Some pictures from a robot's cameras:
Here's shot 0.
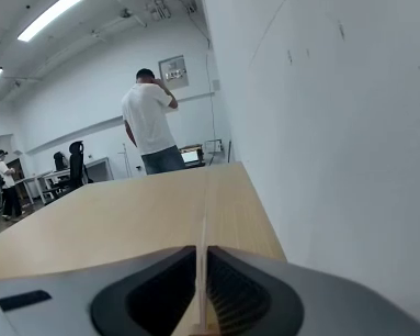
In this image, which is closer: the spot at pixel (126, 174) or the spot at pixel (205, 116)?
the spot at pixel (205, 116)

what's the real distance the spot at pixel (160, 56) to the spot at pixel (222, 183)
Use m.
2.82 m

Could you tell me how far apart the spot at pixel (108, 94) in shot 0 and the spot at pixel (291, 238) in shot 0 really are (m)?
3.53 m

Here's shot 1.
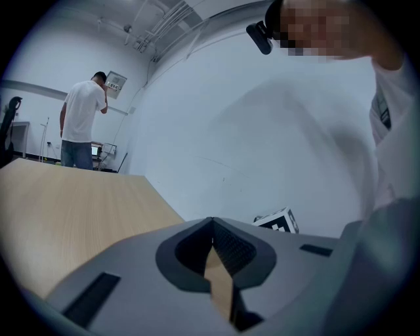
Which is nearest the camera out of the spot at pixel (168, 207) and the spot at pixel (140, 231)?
the spot at pixel (140, 231)

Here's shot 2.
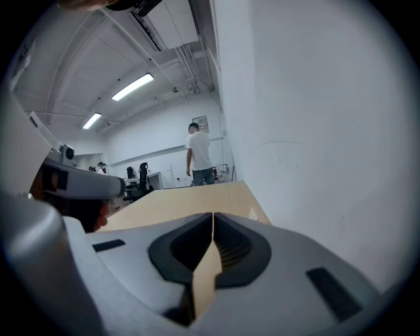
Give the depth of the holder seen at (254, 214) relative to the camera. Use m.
0.40 m

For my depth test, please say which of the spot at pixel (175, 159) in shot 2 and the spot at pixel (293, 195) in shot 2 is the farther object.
the spot at pixel (175, 159) in shot 2

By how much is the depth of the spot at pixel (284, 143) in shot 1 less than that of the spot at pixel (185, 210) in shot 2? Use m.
0.29 m

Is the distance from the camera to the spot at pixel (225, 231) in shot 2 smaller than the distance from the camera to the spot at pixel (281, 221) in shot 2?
yes

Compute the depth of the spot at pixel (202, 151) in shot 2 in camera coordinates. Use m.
1.82 m

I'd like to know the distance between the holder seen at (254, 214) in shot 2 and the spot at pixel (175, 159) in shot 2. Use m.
3.13 m

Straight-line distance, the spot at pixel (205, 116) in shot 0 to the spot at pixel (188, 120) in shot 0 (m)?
0.30 m

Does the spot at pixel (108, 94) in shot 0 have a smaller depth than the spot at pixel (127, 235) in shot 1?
no

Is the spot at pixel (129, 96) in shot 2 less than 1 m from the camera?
no

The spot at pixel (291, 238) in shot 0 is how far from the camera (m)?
0.21 m

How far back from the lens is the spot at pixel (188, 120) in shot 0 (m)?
2.81 m

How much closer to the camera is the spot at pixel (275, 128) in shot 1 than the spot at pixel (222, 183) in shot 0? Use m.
0.33 m

